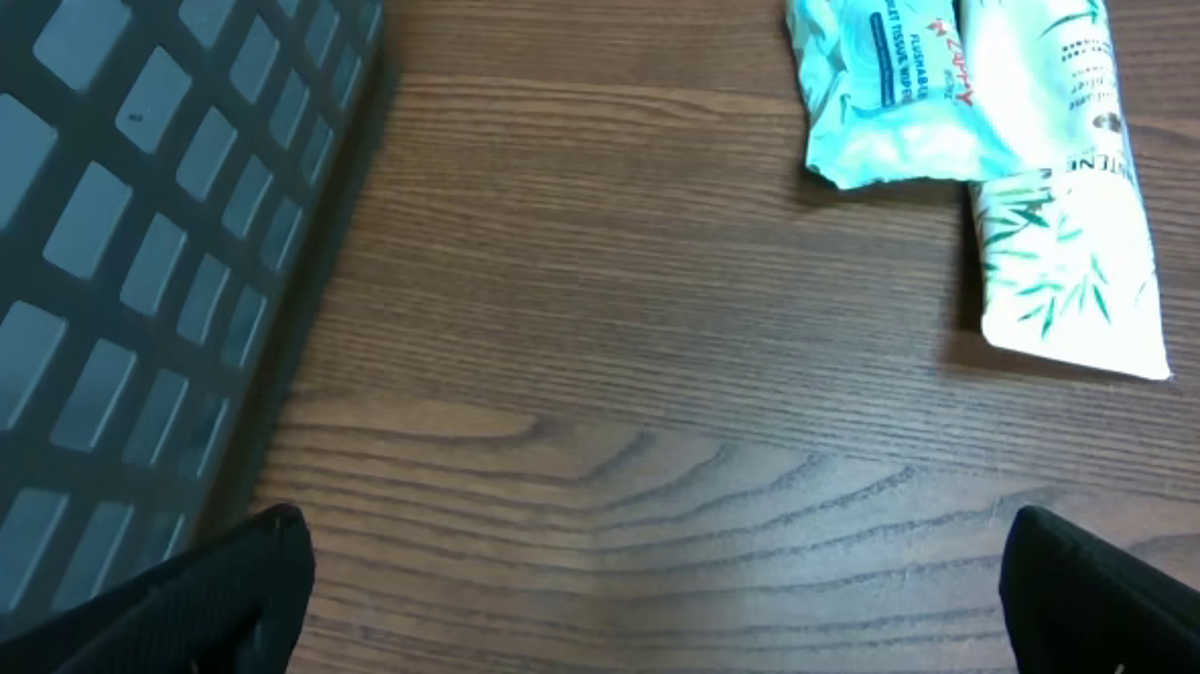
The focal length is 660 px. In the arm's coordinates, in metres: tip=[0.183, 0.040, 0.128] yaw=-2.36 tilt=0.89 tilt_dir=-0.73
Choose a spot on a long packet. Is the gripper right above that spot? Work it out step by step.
Long packet: pixel (1071, 275)
Spot straight below the gripper: (675, 583)
Error right in the picture ≈ 0.138 m
Error up in the picture ≈ 0.097 m
Picture right, in the arm's axes = (cos(yaw), sin(yaw)) = (cos(-2.36), sin(-2.36)) = (-0.710, -0.704)
Picture up, in the arm's axes = (-sin(yaw), cos(yaw)) = (0.704, -0.710)
Move = error right × picture right + error up × picture up = 0.138 × (-0.710, -0.704) + 0.097 × (0.704, -0.710) = (-0.030, -0.166) m
Goal = tip + move = (0.183, 0.040) + (-0.030, -0.166) = (0.153, -0.126) m
Length of the move = √((-0.030)² + (-0.166)²) = 0.169 m
Lined up (within 0.02 m)? 0.169 ≥ 0.02, so no
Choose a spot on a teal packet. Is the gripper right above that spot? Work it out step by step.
Teal packet: pixel (898, 124)
Spot straight below the gripper: (675, 583)
Error right in the picture ≈ 0.088 m
Error up in the picture ≈ 0.162 m
Picture right, in the arm's axes = (cos(yaw), sin(yaw)) = (cos(-2.36), sin(-2.36)) = (-0.710, -0.704)
Picture up, in the arm's axes = (-sin(yaw), cos(yaw)) = (0.704, -0.710)
Move = error right × picture right + error up × picture up = 0.088 × (-0.710, -0.704) + 0.162 × (0.704, -0.710) = (0.052, -0.177) m
Goal = tip + move = (0.183, 0.040) + (0.052, -0.177) = (0.235, -0.137) m
Length of the move = √(0.052² + (-0.177)²) = 0.184 m
Lined up (within 0.02 m)? 0.184 ≥ 0.02, so no
